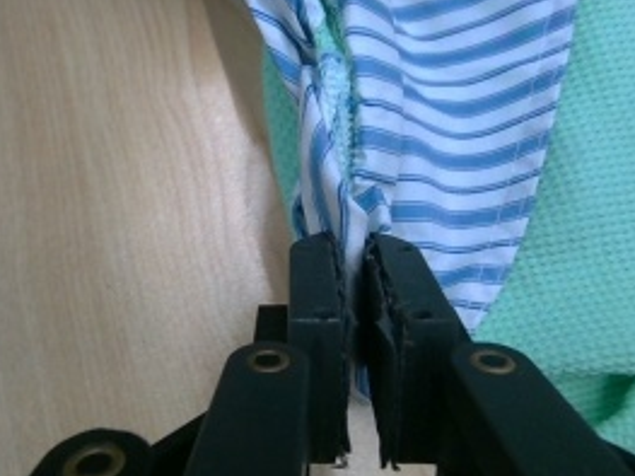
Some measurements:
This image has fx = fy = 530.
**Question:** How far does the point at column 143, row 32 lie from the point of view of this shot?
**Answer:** 14.3 cm

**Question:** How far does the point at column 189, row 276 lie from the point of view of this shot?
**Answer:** 12.4 cm

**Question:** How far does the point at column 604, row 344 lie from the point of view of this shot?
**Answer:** 13.0 cm

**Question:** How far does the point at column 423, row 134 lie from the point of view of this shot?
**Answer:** 12.4 cm

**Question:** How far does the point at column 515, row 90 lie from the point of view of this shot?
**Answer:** 13.5 cm

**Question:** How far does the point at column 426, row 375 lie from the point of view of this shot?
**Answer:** 7.4 cm

